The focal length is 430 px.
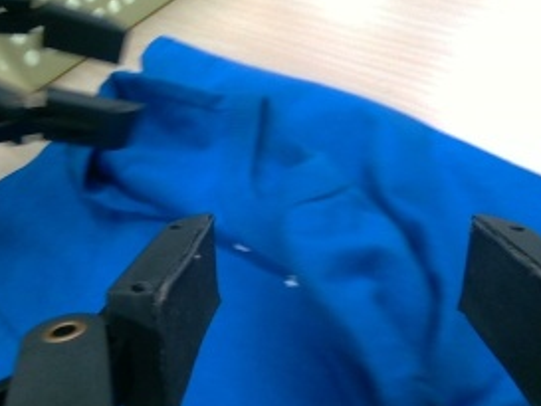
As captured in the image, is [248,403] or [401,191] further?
[401,191]

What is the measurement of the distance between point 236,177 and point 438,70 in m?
0.15

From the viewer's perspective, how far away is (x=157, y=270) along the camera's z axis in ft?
0.25

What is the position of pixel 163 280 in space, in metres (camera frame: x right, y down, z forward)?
(-0.018, 0.013, 0.073)

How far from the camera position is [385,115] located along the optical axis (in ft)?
0.76

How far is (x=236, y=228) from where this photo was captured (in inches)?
8.34

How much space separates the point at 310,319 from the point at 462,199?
0.10m

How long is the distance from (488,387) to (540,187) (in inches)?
4.05

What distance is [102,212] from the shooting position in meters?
0.23

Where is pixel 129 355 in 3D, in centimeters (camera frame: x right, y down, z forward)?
(-2.2, 2.5, 7.0)

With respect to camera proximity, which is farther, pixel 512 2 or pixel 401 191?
pixel 512 2

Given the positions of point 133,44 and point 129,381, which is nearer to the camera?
point 129,381

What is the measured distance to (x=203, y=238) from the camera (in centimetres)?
9.2

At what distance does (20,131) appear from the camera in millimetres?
175

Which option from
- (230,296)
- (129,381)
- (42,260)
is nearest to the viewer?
(129,381)

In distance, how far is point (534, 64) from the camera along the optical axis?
10.37 inches

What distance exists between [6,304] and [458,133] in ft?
0.80

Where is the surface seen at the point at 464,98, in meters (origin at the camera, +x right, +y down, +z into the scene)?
(0.117, -0.063, 0.253)

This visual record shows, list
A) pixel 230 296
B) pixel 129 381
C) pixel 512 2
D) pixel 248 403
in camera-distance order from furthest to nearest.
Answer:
1. pixel 512 2
2. pixel 230 296
3. pixel 248 403
4. pixel 129 381

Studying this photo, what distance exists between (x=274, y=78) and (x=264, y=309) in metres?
0.15

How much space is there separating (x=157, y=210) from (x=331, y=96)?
117 mm

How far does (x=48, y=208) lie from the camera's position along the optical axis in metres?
0.24

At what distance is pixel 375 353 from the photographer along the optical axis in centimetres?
16.3
